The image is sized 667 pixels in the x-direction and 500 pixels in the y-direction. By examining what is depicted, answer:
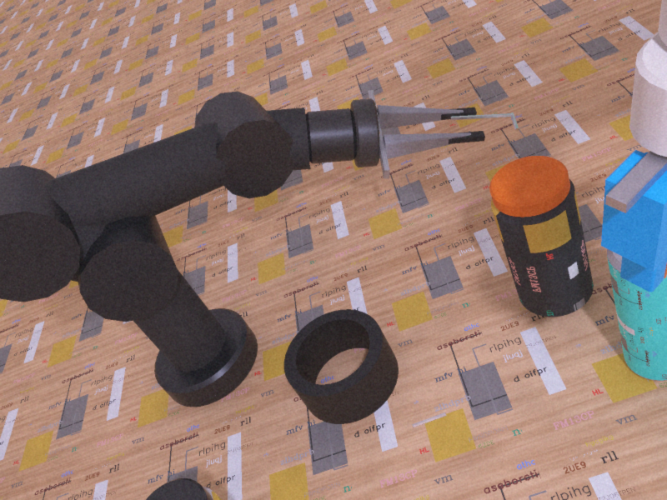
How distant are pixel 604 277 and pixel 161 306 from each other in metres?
0.422

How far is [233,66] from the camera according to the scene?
1.349 m

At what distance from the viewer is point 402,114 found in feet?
2.399

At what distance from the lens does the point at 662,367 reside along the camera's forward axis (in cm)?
52.0

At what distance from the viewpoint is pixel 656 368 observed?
52.3cm

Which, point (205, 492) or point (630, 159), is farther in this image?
point (205, 492)

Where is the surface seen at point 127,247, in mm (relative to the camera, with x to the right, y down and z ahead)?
(-181, -3, 583)

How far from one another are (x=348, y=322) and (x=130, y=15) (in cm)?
158.6

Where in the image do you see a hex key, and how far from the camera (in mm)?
[488, 116], 735 mm

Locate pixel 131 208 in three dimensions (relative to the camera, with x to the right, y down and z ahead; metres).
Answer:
(-0.188, -0.038, 0.616)

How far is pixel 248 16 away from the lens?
5.015 feet

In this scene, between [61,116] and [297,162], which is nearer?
[297,162]

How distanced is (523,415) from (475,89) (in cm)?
53.5

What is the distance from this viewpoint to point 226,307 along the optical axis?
0.815 m

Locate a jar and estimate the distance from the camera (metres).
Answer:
(542, 235), 0.545 metres

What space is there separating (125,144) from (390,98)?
1.824 ft

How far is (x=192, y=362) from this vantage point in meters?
0.696

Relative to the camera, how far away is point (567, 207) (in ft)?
1.759

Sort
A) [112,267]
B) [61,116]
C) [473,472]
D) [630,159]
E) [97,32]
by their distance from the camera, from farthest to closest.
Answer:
1. [97,32]
2. [61,116]
3. [112,267]
4. [473,472]
5. [630,159]
